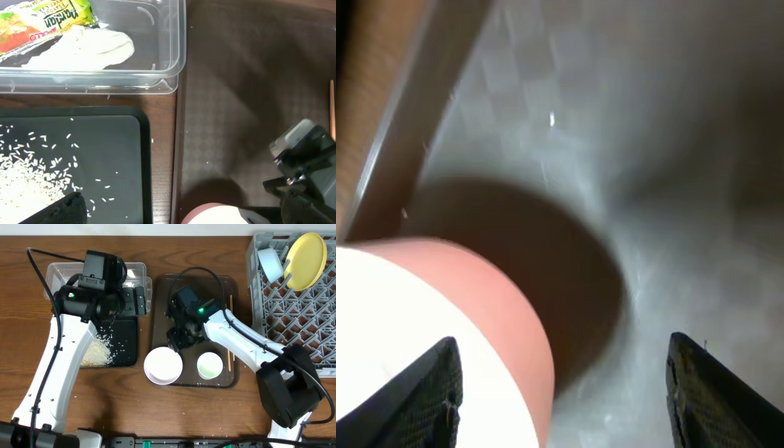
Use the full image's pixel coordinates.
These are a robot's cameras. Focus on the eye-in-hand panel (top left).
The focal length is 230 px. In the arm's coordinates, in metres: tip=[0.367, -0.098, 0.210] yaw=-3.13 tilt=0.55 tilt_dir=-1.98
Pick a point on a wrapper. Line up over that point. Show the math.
Wrapper: pixel (27, 25)
Spot straight below the gripper: (142, 154)
Offset right in the picture ~ -0.136 m
Offset up in the picture ~ 0.153 m
Picture right, in the arm's axes = (cos(yaw), sin(yaw)) = (cos(-3.13), sin(-3.13)) = (-1.000, -0.012)
Picture up, in the arm's axes = (-sin(yaw), cos(yaw)) = (0.012, -1.000)
Move = offset right * picture right + offset up * picture up = -0.136 * (-1.000, -0.012) + 0.153 * (0.012, -1.000) = (0.138, -0.151) m
New position = tip + move = (0.367, -0.098) + (0.138, -0.151) = (0.505, -0.249) m
Length of the move = sqrt(0.138**2 + (-0.151)**2) = 0.205 m
Lined up to begin with (within 0.02 m)? 0.205 >= 0.02, so no
